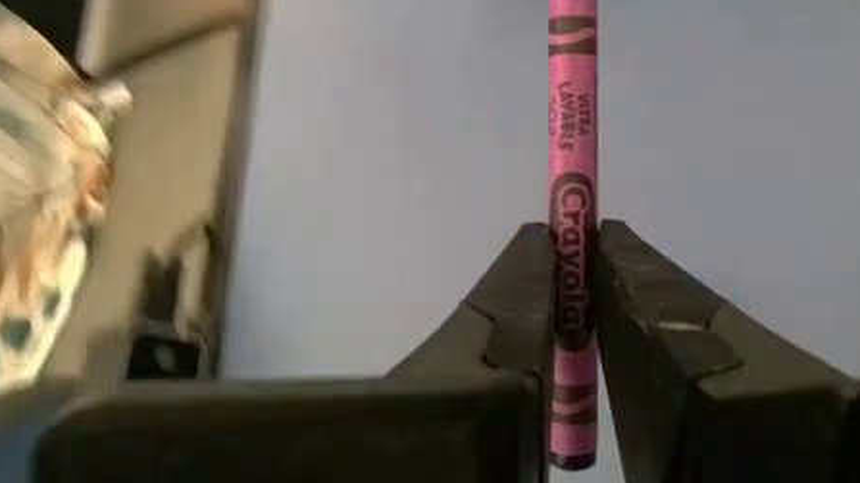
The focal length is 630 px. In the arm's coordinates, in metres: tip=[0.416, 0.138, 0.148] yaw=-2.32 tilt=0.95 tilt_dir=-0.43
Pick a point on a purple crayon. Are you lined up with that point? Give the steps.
Purple crayon: at (572, 139)
Spot straight below the gripper: (711, 394)
Error right in the picture ≈ 0.005 m, ignoring height (the point only appears left of the landing spot because of the viewpoint)
Error up in the picture ≈ 0.015 m
Picture right, in the arm's axes = (cos(yaw), sin(yaw)) = (cos(-2.32), sin(-2.32)) = (-0.681, -0.732)
Picture up, in the arm's axes = (-sin(yaw), cos(yaw)) = (0.732, -0.681)
Move = error right * picture right + error up * picture up = 0.005 * (-0.681, -0.732) + 0.015 * (0.732, -0.681) = (0.008, -0.014) m
New position = tip + move = (0.416, 0.138) + (0.008, -0.014) = (0.424, 0.124) m
Length of the move = sqrt(0.008^2 + (-0.014)^2) = 0.016 m
Lined up (within 0.02 m)? 0.016 < 0.02, so yes
